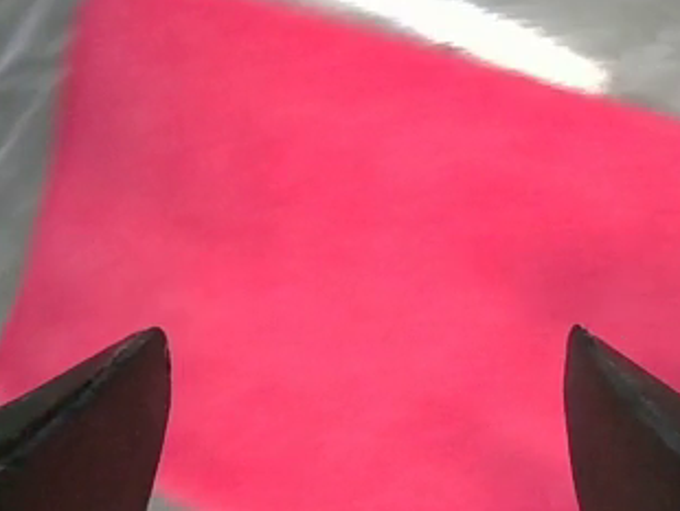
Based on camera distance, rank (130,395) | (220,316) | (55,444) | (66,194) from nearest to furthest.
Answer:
(55,444), (130,395), (220,316), (66,194)

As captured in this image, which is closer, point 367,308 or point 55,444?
point 55,444

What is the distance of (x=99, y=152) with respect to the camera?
0.941 feet

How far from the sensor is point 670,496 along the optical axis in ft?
0.293

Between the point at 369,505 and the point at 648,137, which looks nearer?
the point at 648,137

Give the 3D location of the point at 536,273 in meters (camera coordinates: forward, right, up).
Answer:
(0.235, 0.054, -0.005)

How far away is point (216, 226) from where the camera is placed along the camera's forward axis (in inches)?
10.69

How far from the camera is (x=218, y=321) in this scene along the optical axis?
0.272 meters

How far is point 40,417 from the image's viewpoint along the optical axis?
0.346 feet

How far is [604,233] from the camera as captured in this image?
0.228 metres

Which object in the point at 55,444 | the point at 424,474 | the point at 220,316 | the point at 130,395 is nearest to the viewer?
the point at 55,444

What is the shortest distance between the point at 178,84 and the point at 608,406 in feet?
0.647

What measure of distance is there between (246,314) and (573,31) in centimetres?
12.7

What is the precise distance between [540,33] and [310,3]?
71mm

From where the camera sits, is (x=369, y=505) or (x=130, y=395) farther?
(x=369, y=505)

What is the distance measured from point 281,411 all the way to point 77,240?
0.297ft

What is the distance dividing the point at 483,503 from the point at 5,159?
0.652 ft

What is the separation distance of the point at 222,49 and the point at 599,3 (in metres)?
0.114

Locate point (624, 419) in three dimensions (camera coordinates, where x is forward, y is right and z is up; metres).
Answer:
(0.107, 0.036, -0.021)

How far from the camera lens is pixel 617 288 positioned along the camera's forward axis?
227 millimetres

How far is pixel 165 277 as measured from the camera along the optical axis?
0.279 m

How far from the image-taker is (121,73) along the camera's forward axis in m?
0.283

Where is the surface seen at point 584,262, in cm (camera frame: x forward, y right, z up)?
(23.0, 6.6, -0.2)
